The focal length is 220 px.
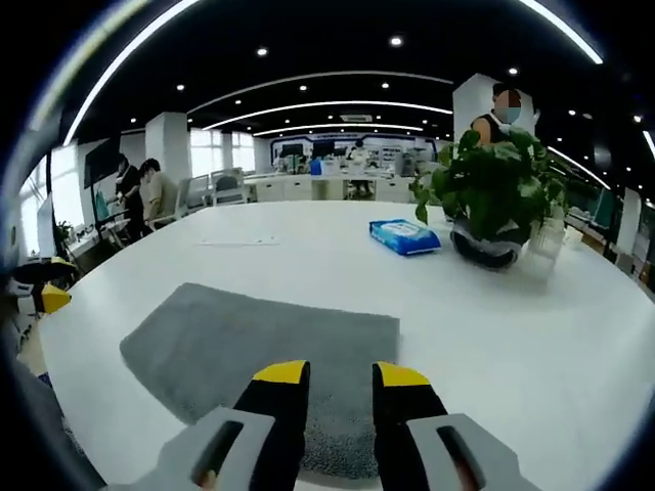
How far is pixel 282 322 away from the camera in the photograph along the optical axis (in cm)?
24.7

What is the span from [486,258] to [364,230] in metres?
0.339

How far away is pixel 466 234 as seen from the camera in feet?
1.233

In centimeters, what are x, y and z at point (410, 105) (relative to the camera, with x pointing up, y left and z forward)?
(360.0, -169.9, 382.6)

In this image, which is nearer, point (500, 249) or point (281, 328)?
point (281, 328)

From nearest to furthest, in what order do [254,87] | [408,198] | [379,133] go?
[408,198], [254,87], [379,133]

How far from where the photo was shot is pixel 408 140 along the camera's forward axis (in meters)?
5.255

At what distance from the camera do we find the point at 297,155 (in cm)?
509.8

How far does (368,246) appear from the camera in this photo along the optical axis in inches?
19.72

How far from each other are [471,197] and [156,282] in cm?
66.6

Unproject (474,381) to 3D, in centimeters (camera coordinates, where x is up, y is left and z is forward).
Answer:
(-12.1, -14.0, 16.3)

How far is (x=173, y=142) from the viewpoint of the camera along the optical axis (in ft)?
8.726

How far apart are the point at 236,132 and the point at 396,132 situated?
4573 millimetres

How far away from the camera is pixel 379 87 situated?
3.335 m

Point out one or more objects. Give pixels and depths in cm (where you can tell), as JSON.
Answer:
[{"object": "table", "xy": [532, 338]}, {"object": "plant", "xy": [496, 194], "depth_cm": 29.7}, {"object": "towel", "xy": [276, 358], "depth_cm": 19.8}]

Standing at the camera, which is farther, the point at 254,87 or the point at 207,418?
the point at 254,87

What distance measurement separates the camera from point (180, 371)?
16.1 centimetres

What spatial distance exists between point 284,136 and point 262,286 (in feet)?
21.549
